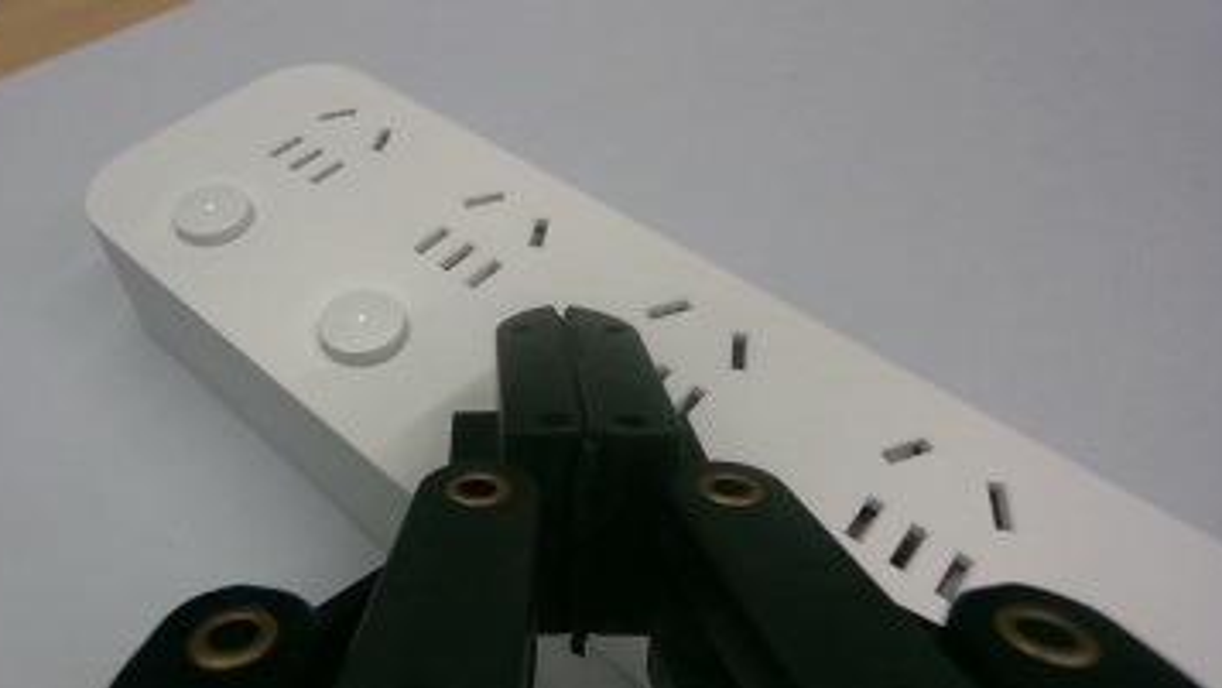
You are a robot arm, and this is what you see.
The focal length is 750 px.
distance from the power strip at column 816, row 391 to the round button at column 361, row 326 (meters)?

0.074

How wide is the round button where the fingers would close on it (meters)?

0.014

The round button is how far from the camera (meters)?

0.123

